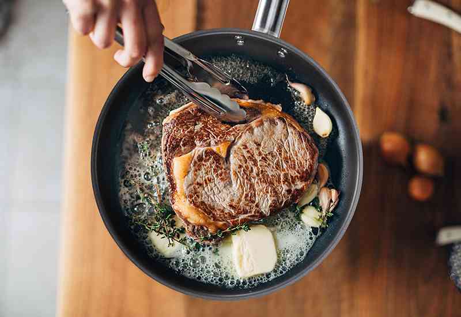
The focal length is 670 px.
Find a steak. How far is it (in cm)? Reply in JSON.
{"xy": [234, 166], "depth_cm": 69.5}
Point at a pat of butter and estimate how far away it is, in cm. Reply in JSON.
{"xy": [253, 251], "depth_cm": 70.7}
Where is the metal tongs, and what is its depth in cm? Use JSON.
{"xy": [201, 82], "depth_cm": 68.1}
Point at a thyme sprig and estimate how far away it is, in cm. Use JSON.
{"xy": [169, 223], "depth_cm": 70.3}
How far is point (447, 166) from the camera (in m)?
0.83
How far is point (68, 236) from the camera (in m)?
0.78
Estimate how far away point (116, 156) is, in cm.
72.9
